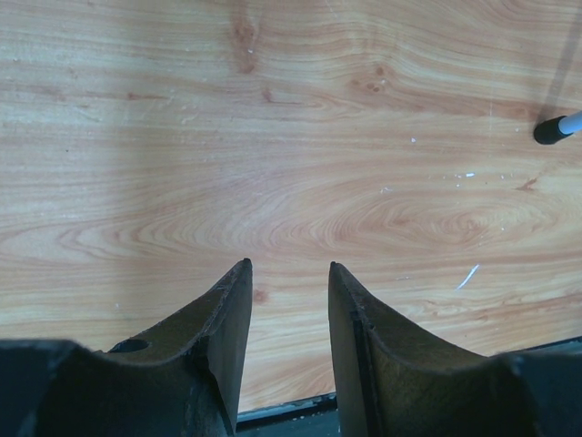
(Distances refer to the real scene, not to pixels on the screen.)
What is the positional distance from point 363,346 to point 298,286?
22.5cm

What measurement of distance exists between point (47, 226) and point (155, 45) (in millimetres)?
116

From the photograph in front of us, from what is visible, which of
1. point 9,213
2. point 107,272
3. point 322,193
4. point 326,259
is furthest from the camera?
point 326,259

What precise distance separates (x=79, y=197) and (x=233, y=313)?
6.50 inches

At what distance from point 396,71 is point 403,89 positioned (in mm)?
14

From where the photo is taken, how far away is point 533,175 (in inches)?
13.79

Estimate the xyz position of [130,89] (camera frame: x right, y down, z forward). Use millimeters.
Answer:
(-85, -68, 208)

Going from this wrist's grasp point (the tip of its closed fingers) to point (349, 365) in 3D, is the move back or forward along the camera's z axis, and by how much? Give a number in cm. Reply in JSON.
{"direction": "back", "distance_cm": 5.8}

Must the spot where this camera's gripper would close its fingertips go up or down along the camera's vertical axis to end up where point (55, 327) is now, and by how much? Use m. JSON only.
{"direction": "down", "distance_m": 0.049}

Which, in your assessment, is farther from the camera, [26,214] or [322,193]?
[322,193]

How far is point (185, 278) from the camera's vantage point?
10.35 inches

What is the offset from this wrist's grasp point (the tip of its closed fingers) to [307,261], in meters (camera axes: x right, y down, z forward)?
(0.013, 0.014, 0.145)

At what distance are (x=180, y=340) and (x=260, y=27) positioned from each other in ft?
0.638

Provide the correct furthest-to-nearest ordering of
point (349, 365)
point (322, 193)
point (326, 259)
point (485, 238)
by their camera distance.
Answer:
point (485, 238) → point (326, 259) → point (322, 193) → point (349, 365)

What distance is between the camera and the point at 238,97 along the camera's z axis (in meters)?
0.230

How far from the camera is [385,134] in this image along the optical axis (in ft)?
0.907

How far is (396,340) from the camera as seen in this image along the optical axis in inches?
3.03

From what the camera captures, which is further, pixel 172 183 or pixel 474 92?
pixel 474 92

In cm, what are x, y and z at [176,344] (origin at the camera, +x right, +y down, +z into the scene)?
(-2.1, 2.3, 7.3)

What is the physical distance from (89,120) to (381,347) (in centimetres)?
19.7

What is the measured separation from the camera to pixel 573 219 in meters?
0.399

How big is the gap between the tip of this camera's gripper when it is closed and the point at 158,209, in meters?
0.122

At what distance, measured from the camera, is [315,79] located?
243 mm

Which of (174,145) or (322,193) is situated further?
(322,193)

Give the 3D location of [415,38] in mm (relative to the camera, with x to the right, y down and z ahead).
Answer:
(81, -118, 257)

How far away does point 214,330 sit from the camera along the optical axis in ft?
0.268

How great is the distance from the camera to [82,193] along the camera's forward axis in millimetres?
219
